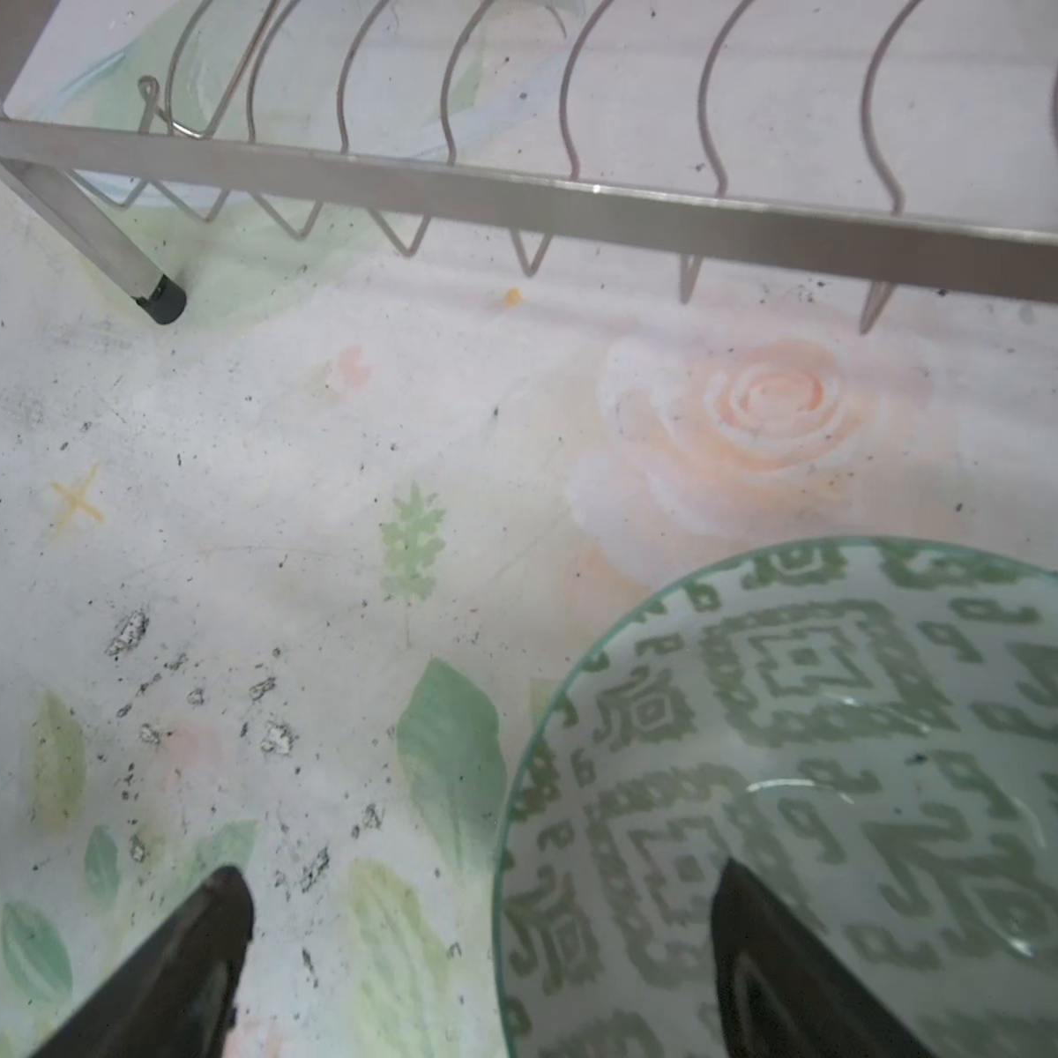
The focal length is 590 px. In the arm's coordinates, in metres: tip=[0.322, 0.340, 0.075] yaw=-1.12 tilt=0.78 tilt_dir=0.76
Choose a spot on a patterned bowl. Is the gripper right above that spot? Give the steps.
Patterned bowl: at (1038, 821)
Spot straight below the gripper: (487, 885)
Gap right in the picture ~ 0.099 m
Gap up in the picture ~ 0.009 m
Picture right, in the arm's axes = (cos(yaw), sin(yaw)) = (cos(-1.12), sin(-1.12)) = (0.436, -0.900)
Picture up, in the arm's axes = (-sin(yaw), cos(yaw)) = (0.900, 0.436)
Move = gap right * picture right + gap up * picture up = 0.099 * (0.436, -0.900) + 0.009 * (0.900, 0.436) = (0.051, -0.085) m
New position = tip + move = (0.322, 0.340) + (0.051, -0.085) = (0.373, 0.255) m
Length of the move = sqrt(0.051**2 + (-0.085)**2) = 0.099 m
Lined up (within 0.02 m)? 0.099 >= 0.02, so no
